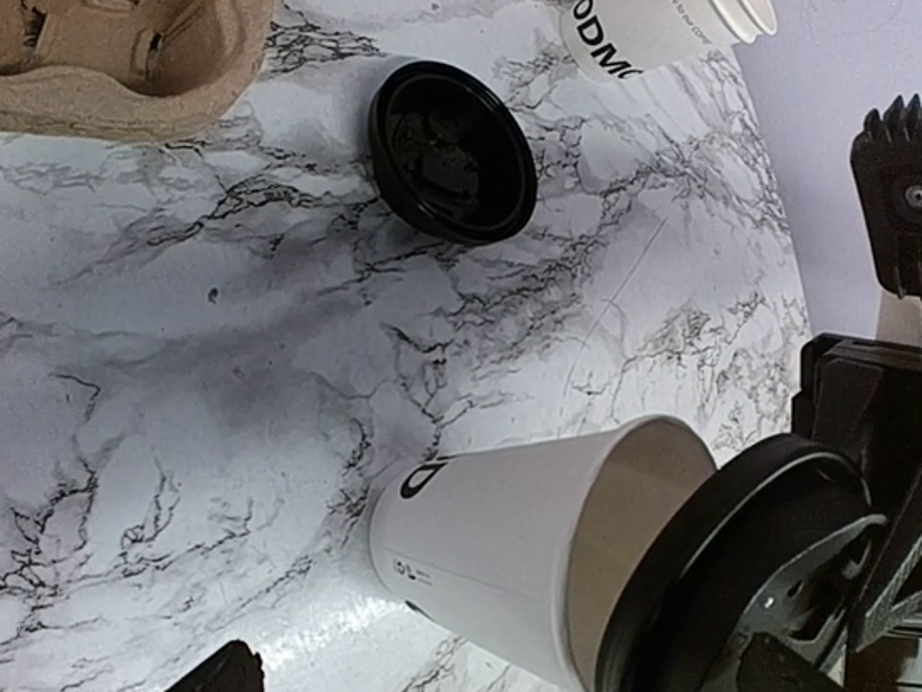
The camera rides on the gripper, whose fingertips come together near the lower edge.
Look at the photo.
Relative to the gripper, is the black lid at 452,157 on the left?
Yes.
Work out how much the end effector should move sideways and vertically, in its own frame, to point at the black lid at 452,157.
Left: 21 millimeters and up: 78 millimeters.
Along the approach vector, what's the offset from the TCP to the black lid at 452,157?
212 millimeters.
